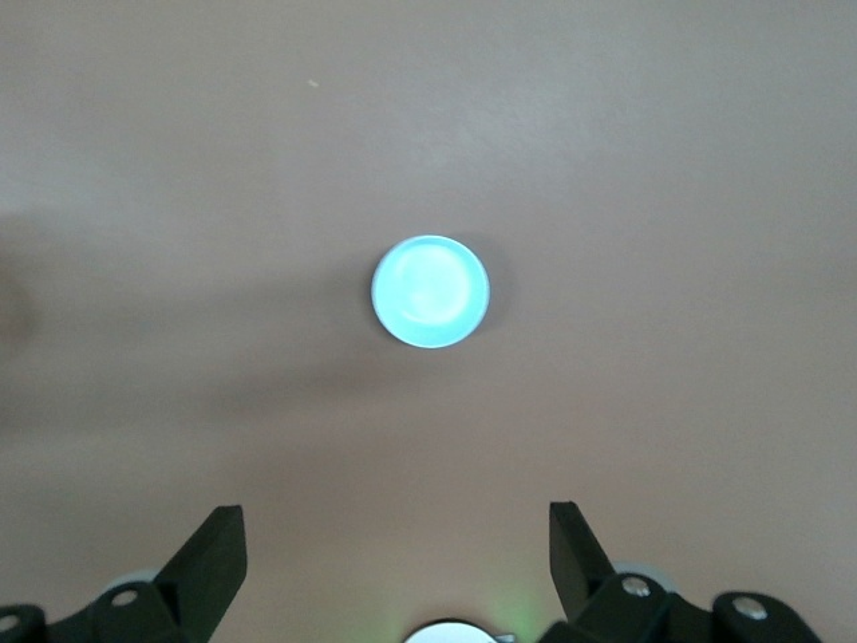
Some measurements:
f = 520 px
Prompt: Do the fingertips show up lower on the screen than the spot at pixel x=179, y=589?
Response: No.

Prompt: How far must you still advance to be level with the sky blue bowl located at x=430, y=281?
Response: Roughly 41.9 cm ahead of the tips.

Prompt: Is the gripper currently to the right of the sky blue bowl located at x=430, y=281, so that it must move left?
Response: No

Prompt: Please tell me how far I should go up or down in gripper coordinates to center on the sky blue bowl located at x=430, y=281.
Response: Move 5.8 cm up.

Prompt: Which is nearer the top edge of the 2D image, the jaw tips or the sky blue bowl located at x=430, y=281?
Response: The sky blue bowl located at x=430, y=281 is closer to the top edge than the jaw tips.

